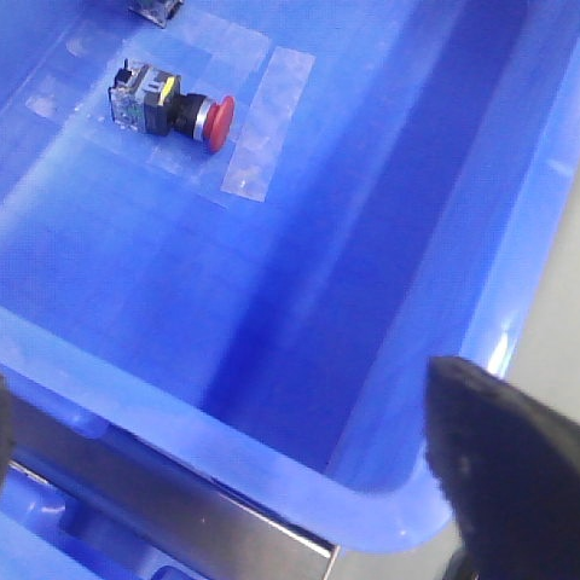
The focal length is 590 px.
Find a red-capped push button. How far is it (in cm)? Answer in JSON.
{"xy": [222, 114], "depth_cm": 39.4}
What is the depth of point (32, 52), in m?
0.425
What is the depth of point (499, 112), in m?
0.368
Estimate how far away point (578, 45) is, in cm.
24.0
